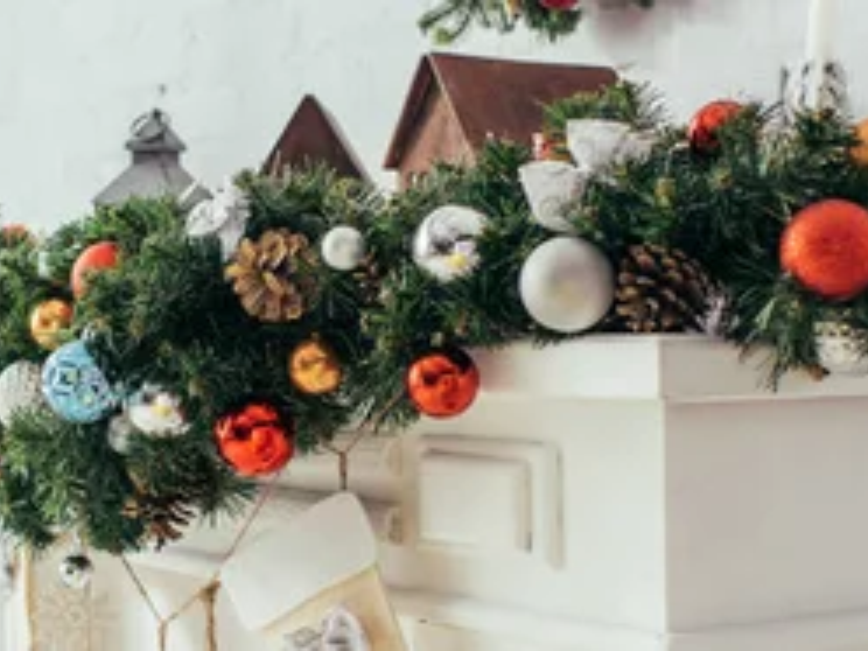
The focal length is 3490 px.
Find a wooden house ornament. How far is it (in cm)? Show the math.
Location: (477, 106)
Edges: (386, 152), (610, 68)
Size in the image = √((610 − 386)² + (152 − 68)²) = 239 px
Actual size ≈ 21.4 cm
Depth = focal length × actual size / size in the image = 3490 × 21.4 / 239 = 312.5 cm
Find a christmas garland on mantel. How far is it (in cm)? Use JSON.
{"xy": [400, 295], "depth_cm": 270.5}
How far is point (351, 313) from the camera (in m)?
2.78
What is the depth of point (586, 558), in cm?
278.4
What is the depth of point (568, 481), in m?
2.81
